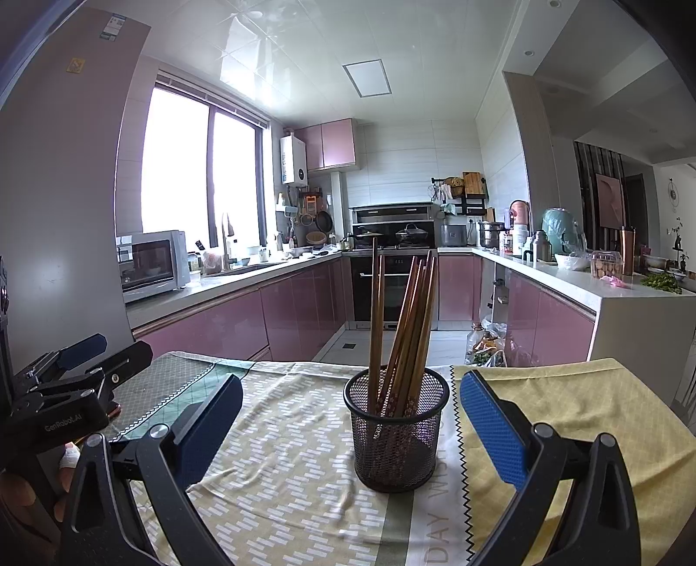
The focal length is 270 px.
Say which is more distant from the camera: the microwave at <150, 266> or the cloth-covered table at <279, 470>. Answer in JSON.
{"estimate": "microwave"}
What's the distance to pixel <470, 191> from the camera position? I need it in m. Answer in JSON.
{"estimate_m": 2.52}
is pixel <358, 225> closer than 6 metres to the camera
Answer in JSON.
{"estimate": true}
How far would I have to move to get from pixel <471, 322> to pixel <470, 191> in a straight line? I need it in m. Answer in JSON.
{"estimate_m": 1.41}
What depth does the camera see pixel <444, 144> at? I need it in m. Answer in JSON.
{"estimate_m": 2.51}
